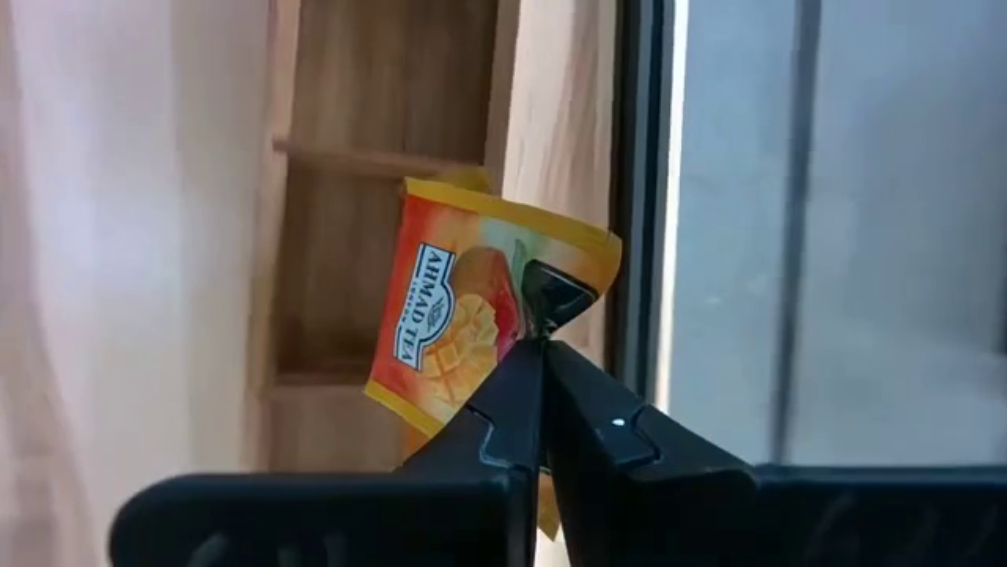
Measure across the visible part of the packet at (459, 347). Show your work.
Real size ≈ 6.0 cm
Endpoints: (423, 434), (520, 205)
Apparent size = sqrt((520 - 423)^2 + (434 - 205)^2) = 249 px
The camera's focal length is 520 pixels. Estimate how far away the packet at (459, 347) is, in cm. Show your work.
Depth = focal length * real size / apparent size = 520 * 6.0 / 249 = 12.5 cm
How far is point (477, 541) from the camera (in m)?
0.04
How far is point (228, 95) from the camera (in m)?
0.19
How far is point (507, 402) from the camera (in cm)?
7.6
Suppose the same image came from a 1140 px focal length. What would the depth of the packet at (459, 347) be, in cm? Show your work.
Depth = focal length * real size / apparent size = 1140 * 6.0 / 249 = 27.5 cm
